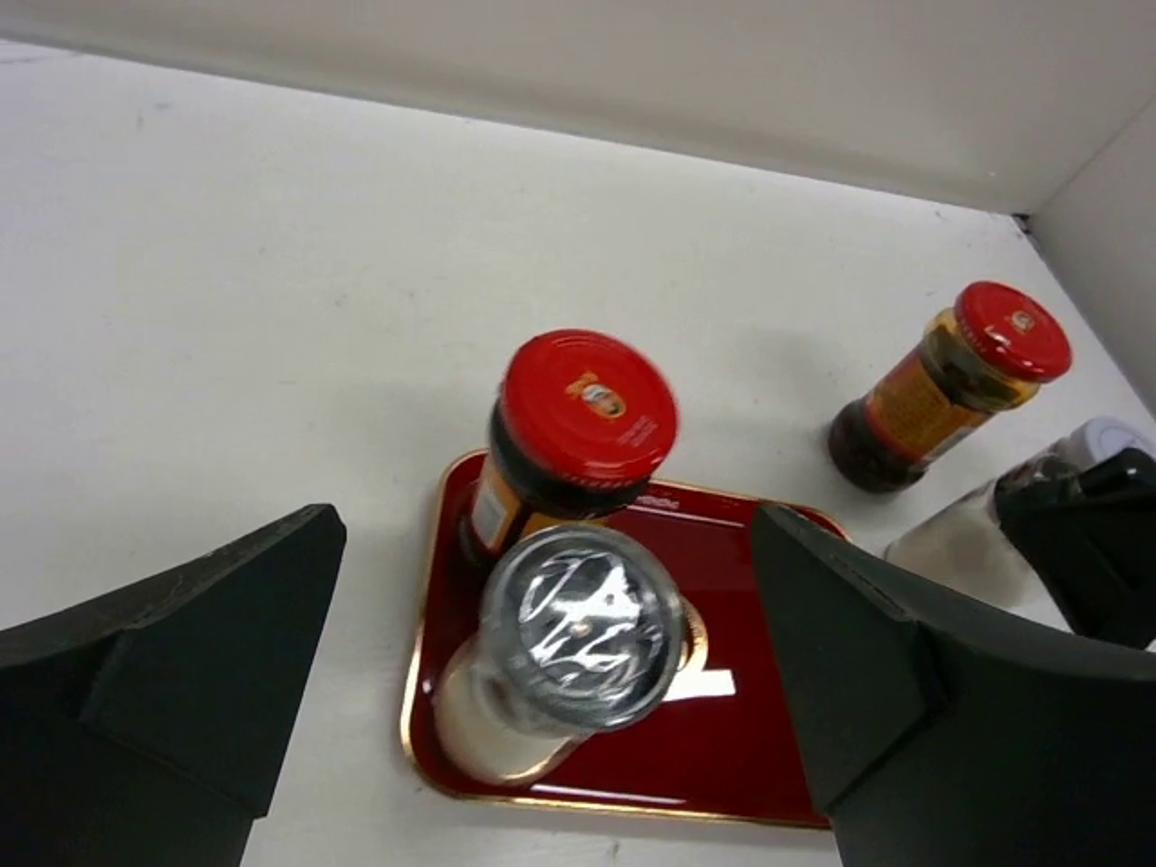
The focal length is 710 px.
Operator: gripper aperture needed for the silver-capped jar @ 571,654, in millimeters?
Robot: 55 millimeters or so.
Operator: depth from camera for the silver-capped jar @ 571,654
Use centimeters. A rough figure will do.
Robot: Close to 20 centimeters.
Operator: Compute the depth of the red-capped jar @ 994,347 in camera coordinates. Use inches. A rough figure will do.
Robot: 14 inches, roughly.
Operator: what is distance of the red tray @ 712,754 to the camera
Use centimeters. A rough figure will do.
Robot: Somewhere near 33 centimeters.
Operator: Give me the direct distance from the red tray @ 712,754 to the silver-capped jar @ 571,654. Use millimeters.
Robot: Estimated: 173 millimeters.
